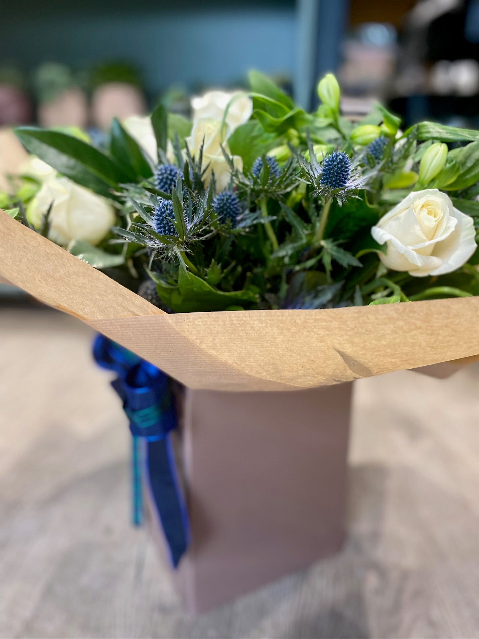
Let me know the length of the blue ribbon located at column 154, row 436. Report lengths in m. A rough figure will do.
I'd guess 0.19 meters.
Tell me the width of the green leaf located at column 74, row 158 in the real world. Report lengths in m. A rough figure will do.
About 0.03 meters, judging by the image.
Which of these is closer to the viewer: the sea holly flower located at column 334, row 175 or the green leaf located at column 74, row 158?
It's the sea holly flower.
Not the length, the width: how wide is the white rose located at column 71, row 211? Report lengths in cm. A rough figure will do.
Close to 6 centimeters.
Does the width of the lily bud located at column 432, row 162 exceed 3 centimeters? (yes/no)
no
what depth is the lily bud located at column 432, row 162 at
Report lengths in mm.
It's about 364 millimeters away.
